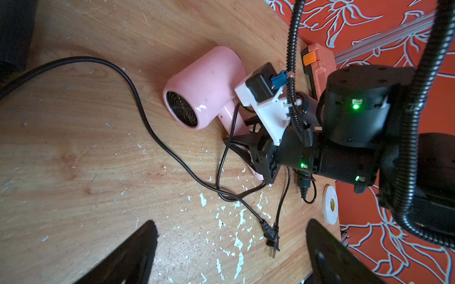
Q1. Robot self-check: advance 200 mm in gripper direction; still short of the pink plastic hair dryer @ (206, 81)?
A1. no

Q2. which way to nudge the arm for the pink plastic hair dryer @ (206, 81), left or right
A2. left

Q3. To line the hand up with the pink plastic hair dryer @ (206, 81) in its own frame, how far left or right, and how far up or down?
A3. left 29 mm, up 57 mm

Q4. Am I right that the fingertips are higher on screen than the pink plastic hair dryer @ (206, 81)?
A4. no

